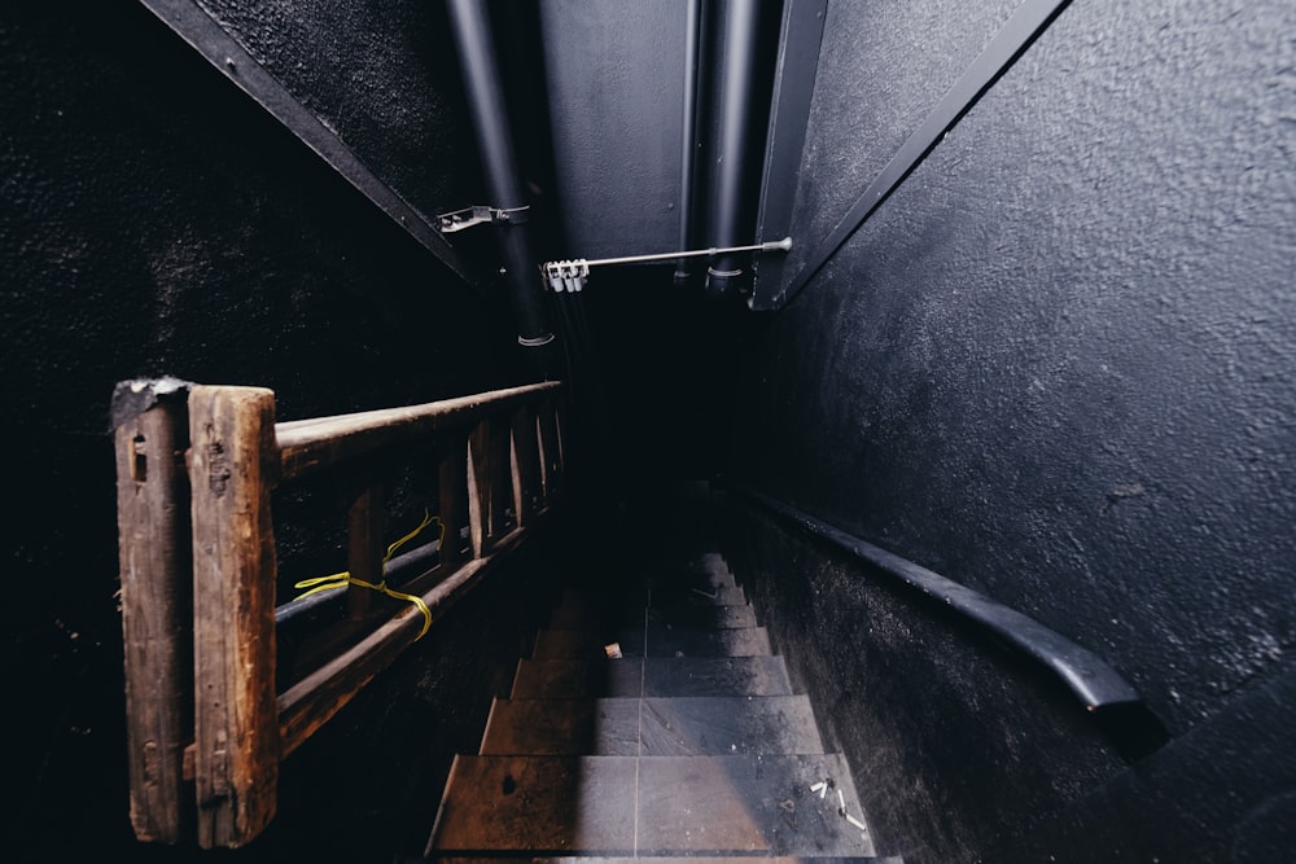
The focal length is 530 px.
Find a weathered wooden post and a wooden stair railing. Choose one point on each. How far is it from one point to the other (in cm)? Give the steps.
Weathered wooden post: pixel (154, 600), depth: about 97.5 cm
Wooden stair railing: pixel (233, 574), depth: about 98.2 cm
Difference across the image: about 14.7 cm
Depth difference = 98.2 - 97.5 = 0.7 cm
Total distance = sqrt(difference across the image^2 + depth difference^2) = sqrt(14.7^2 + 0.7^2) = 14.7 cm
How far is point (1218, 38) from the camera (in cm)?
88.6
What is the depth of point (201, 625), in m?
0.981
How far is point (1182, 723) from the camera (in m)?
0.908
